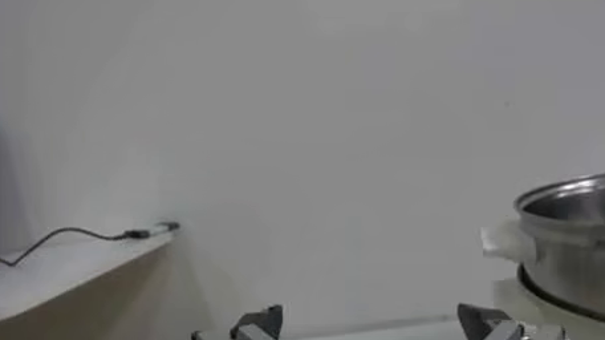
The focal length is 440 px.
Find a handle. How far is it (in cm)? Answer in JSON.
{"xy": [506, 242], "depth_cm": 39.6}
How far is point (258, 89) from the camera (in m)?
0.687
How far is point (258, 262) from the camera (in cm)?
73.3
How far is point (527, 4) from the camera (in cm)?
62.8
